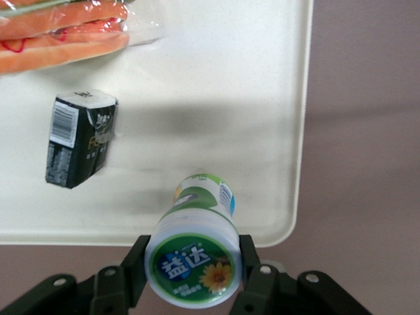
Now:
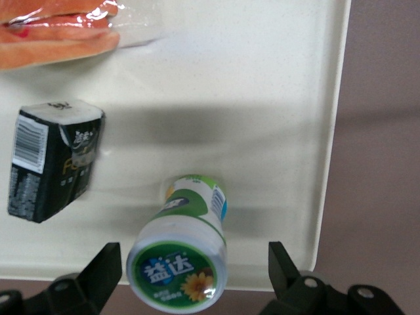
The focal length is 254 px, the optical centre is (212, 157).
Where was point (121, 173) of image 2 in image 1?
[132, 151]
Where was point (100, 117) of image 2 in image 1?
[114, 103]
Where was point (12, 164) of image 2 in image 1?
[50, 141]
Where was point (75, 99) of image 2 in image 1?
[93, 89]
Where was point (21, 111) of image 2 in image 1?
[57, 98]
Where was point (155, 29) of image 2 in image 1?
[158, 30]
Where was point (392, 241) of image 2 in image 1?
[359, 202]
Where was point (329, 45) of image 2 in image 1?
[299, 40]
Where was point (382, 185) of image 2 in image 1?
[348, 154]
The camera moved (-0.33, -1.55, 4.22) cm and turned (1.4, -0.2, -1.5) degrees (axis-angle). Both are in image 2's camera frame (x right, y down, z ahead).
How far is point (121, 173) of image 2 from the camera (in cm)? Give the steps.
Same point in image 1: (132, 151)
Lens distortion: small
Corrected for the turn = (132, 151) rotated by (-1.4, 0.2, 1.5) degrees = (133, 155)
Parallax in y = 155 - 173 = -18 px
Pixels from centre = 155 - 157 = -2 px
Depth = (focal length · move down - pixels from centre · move ahead) / parallax = (254 · (-1.55) - (-2) · 4.22) / (-18) = (-393.7 - (-8.44)) / (-18) = -385.26 / (-18) = 21.4 cm
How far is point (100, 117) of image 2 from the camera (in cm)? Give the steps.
Same point in image 1: (114, 103)
Lens distortion: small
Corrected for the turn = (114, 103) rotated by (-1.4, 0.2, 1.5) degrees = (117, 107)
Parallax in x = 117 - 100 = 17 px
Pixels from centre = 117 - 212 = -95 px
Depth = (focal length · move right - pixels from centre · move ahead) / parallax = (254 · (-0.33) - (-95) · 4.22) / 17 = (-83.82 - (-400.9)) / 17 = 317.08 / 17 = 18.7 cm
